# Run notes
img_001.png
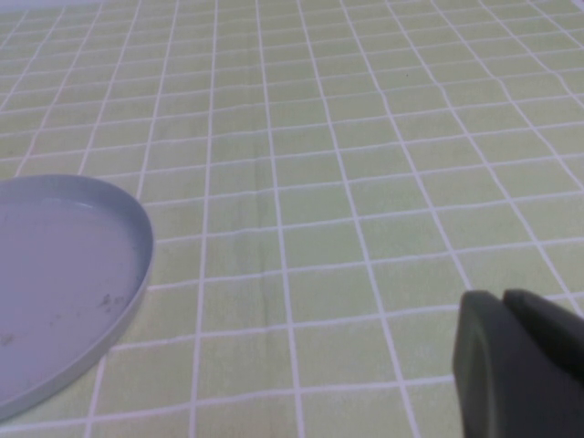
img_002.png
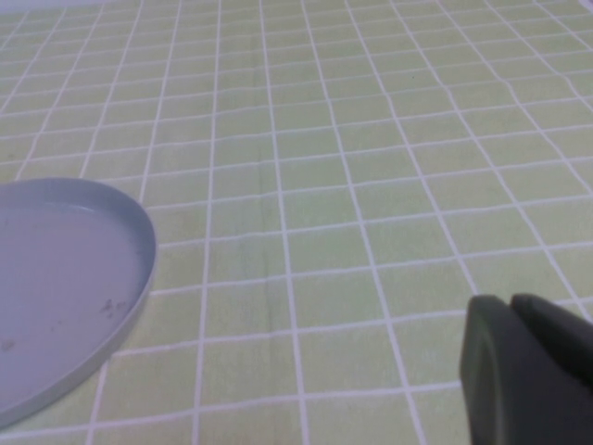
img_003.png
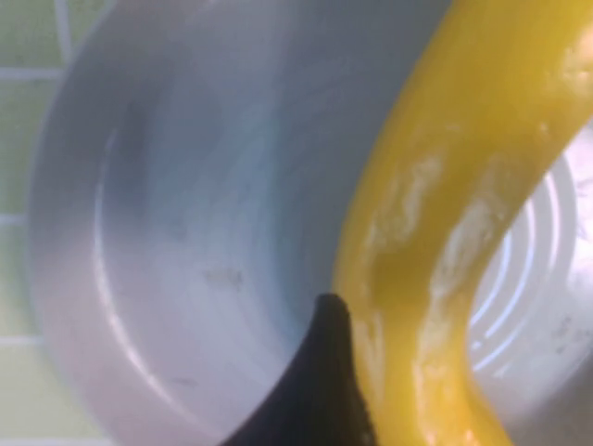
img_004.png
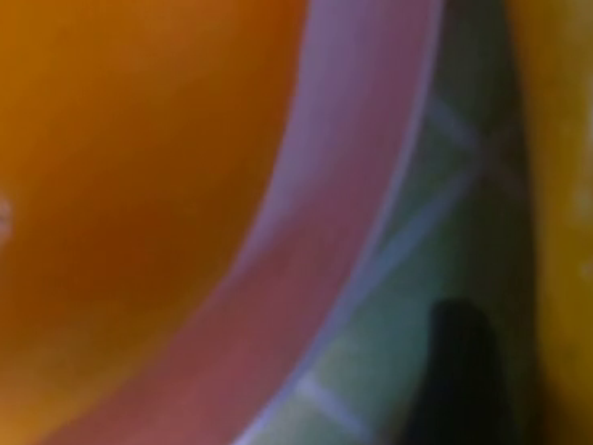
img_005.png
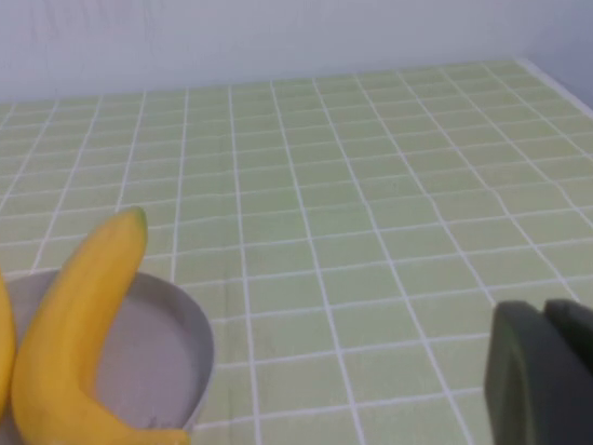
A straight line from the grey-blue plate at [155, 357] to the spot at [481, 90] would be 47 cm long.
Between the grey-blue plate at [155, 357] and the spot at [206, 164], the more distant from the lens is the spot at [206, 164].
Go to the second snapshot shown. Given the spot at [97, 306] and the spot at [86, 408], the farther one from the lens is the spot at [97, 306].
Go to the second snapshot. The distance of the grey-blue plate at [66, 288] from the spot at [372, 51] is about 36 cm.
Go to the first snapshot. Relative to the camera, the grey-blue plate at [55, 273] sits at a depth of 33 cm.
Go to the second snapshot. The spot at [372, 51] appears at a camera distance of 54 cm.
